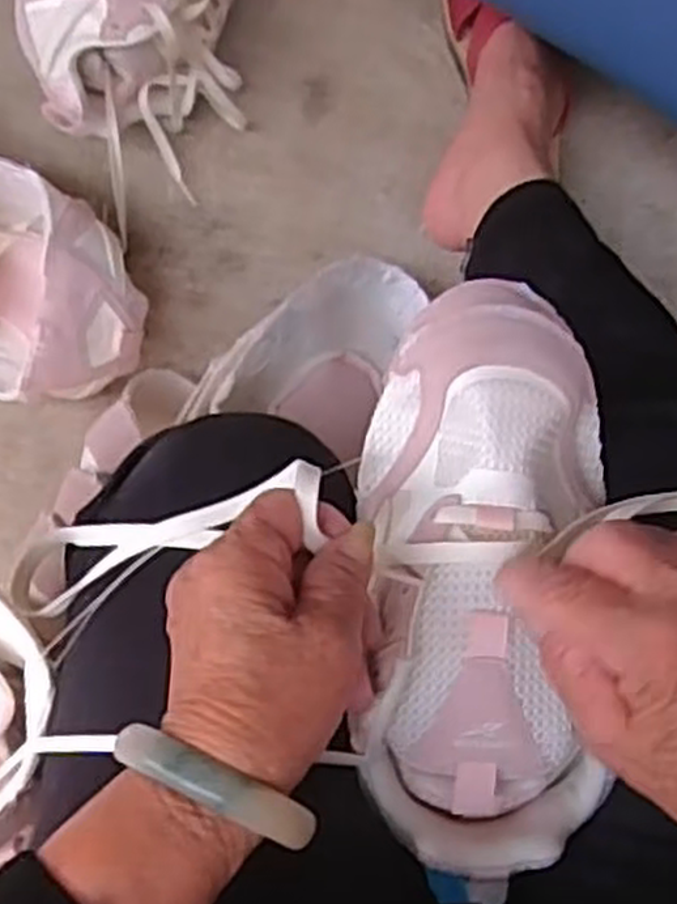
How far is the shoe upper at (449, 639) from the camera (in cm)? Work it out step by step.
Edges: (471, 280), (486, 879)
Actual size ≈ 24.1 cm
Size in the image = √((486 - 471)² + (879 - 280)²) = 599 px
Focal length ≈ 960 px
Distance from the camera = focal length · actual size / size in the image = 960 · 24.1 / 599 = 38.6 cm
